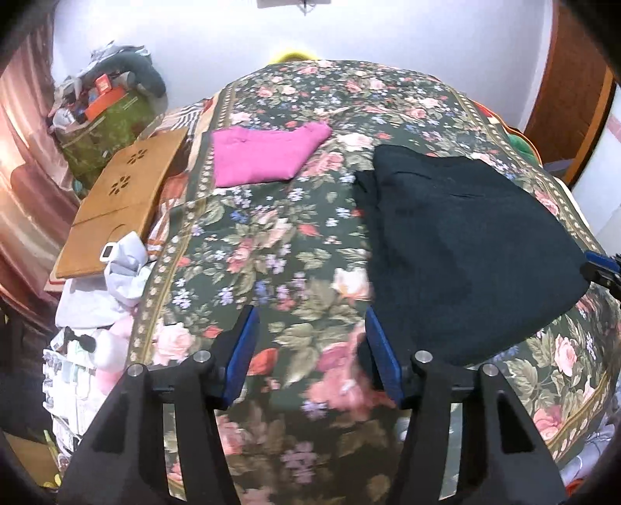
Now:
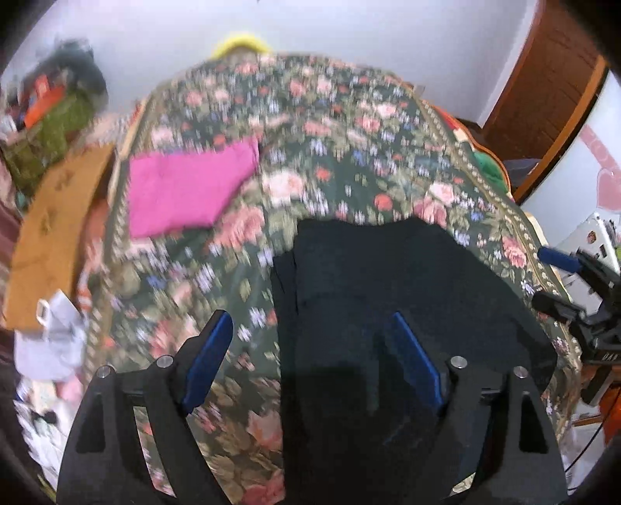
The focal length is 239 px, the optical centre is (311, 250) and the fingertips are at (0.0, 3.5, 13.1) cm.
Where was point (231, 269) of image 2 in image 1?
[317, 186]
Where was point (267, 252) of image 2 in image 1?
[347, 176]
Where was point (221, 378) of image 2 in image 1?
[310, 249]
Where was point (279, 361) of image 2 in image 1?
[364, 235]
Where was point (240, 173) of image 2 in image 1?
[313, 142]
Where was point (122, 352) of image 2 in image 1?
[197, 268]
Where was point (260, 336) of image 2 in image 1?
[345, 224]
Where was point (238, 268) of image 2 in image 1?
[324, 185]
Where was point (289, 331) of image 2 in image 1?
[374, 208]
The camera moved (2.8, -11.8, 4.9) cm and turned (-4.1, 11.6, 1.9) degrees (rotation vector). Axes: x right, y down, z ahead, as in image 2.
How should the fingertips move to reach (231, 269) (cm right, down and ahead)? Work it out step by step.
Match in image 1: (317, 186)
Lens distortion: small
Corrected for the turn = (317, 186) rotated by (4.1, -11.6, -1.9) degrees = (265, 167)
Disparity in y = 167 - 269 = -102 px
Pixels from centre = 167 - 250 = -83 px
Depth = (focal length × move down - pixels from centre × move ahead) / disparity = (239 × (-11.8) - (-83) × 4.9) / (-102) = (-2820.2 - (-406.7)) / (-102) = -2413.5 / (-102) = 23.7 cm
Right of the camera ≈ -8.3 cm
Down from the camera ≈ 1.9 cm
Offset = (right, down, depth) - fingertips = (-8.3, 1.9, 23.7) - (0.0, 3.5, 13.1) = (-8.3, -1.6, 10.6) cm
Would the fingertips close on that exact spot? no
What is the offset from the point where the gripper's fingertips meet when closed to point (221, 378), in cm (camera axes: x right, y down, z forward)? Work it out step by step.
Match in image 1: (310, 249)
Lens distortion: too large to triangulate
Depth by eye ≈ 16.3 cm
Right of the camera ≈ -7.3 cm
Down from the camera ≈ 10.3 cm
Offset = (right, down, depth) - fingertips = (-7.3, 10.3, 16.3) - (0.0, 3.5, 13.1) = (-7.3, 6.8, 3.2) cm
Would the fingertips close on that exact spot? no
